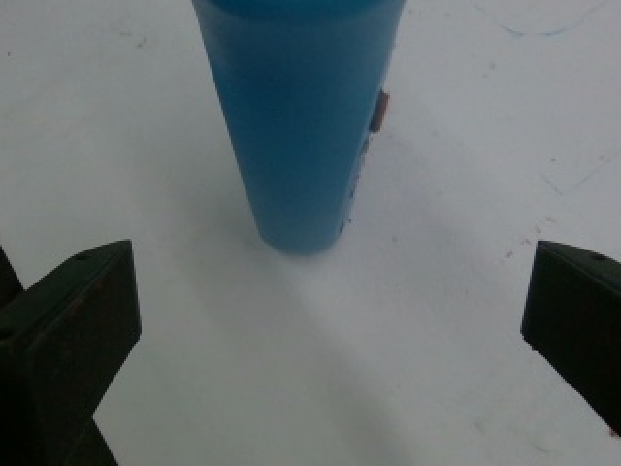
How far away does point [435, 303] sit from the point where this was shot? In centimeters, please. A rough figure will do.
It's about 21 centimeters away.
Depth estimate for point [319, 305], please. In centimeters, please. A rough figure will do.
I'd estimate 21 centimeters.
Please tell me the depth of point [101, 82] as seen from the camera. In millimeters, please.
Maybe 240 millimeters.
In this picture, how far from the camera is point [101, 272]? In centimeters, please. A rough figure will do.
I'd estimate 8 centimeters.
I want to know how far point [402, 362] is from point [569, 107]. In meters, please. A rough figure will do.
I'd say 0.17 meters.
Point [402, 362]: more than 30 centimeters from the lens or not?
No
